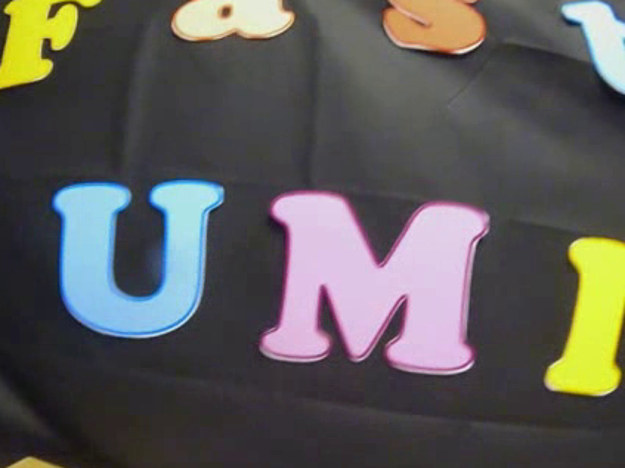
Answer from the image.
Which sits further from the lens, pixel (380, 425) or pixel (3, 324)? Reply in plain English. pixel (3, 324)
Which sits further from the lens, pixel (124, 185) or pixel (472, 338)? Reply in plain English. pixel (124, 185)
Tell me the distance from the viewpoint to pixel (548, 62). (in cm) Reply in plain English. 81.4 centimetres, roughly.
From the camera, how far is pixel (445, 290)? (in cm) Reply in plain English. 77.7 centimetres or so.
please estimate depth for pixel (117, 293)
(in cm) Reply in plain English. Depth: 85.7 centimetres.
how far away is pixel (124, 185) from pixel (445, 290)
(in cm) Reply in plain English. It comes to 62.3 centimetres.
